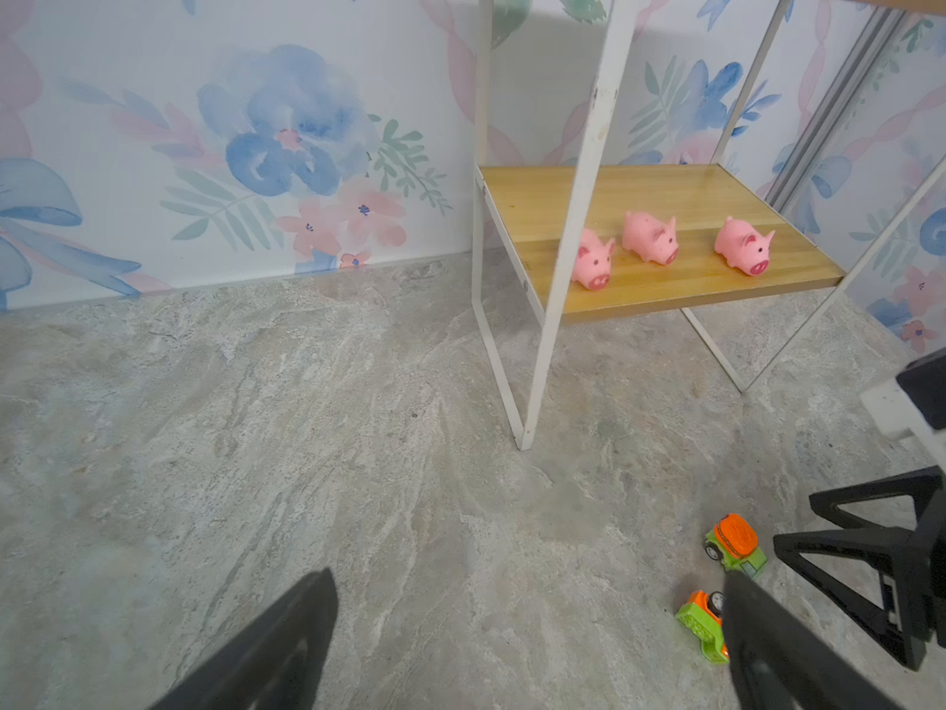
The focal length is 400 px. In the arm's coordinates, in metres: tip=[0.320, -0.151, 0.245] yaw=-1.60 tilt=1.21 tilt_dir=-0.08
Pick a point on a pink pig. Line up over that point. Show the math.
Pink pig: at (744, 247)
Where the gripper would land: (477, 697)
Offset right in the picture ≈ 0.185 m
Offset up in the picture ≈ 0.249 m
Picture right, in the arm's axes = (cos(yaw), sin(yaw)) = (cos(-1.60), sin(-1.60)) = (-0.029, -1.000)
Picture up, in the arm's axes = (-sin(yaw), cos(yaw)) = (1.000, -0.029)
Move = offset right × picture right + offset up × picture up = 0.185 × (-0.029, -1.000) + 0.249 × (1.000, -0.029) = (0.244, -0.192) m
New position = tip + move = (0.320, -0.151) + (0.244, -0.192) = (0.564, -0.343) m
Distance to move = √(0.244² + (-0.192)²) = 0.310 m
Lined up before the move (within 0.02 m)? 0.310 ≥ 0.02, so no
